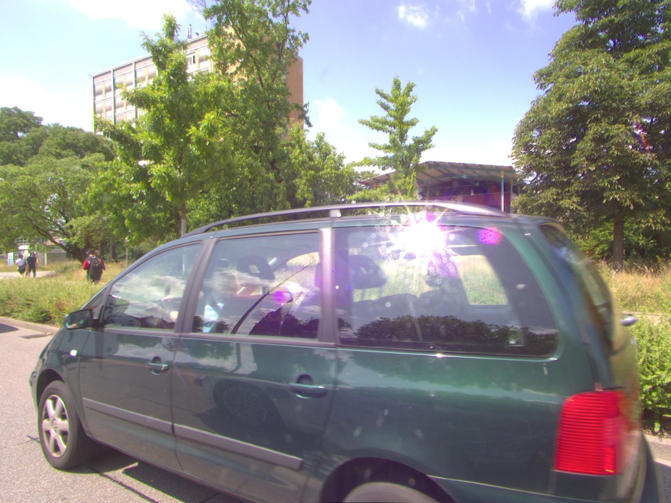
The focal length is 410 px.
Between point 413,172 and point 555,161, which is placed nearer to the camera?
point 555,161

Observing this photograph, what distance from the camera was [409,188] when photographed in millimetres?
16392

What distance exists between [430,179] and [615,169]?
3801cm

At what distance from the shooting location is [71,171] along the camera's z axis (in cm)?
2907

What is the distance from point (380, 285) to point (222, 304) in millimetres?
1216

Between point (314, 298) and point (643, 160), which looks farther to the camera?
point (643, 160)

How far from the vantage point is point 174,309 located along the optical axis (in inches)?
114

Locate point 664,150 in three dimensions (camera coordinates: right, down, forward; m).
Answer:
(9.90, -2.92, 11.88)

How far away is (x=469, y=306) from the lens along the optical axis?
2960mm

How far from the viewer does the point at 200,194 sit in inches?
356

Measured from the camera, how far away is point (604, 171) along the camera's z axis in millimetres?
12031

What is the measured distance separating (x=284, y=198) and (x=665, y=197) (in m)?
14.6

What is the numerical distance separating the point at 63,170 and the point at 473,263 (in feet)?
108

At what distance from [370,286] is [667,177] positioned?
13.9m

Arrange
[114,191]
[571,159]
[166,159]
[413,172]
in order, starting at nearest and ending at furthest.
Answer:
1. [166,159]
2. [571,159]
3. [413,172]
4. [114,191]

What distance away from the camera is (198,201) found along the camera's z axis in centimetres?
910

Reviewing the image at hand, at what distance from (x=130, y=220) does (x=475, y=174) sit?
119 feet

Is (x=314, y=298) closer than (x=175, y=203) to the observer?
Yes

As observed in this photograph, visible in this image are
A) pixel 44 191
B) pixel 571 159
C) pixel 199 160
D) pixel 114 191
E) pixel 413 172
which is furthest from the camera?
pixel 44 191

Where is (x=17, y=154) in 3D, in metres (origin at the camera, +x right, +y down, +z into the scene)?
(-38.30, -11.29, 52.47)

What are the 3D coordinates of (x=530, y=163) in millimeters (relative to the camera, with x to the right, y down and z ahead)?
(6366, -2761, 13107)

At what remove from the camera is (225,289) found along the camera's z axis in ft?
8.95

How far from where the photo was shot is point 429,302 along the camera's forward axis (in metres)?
2.38
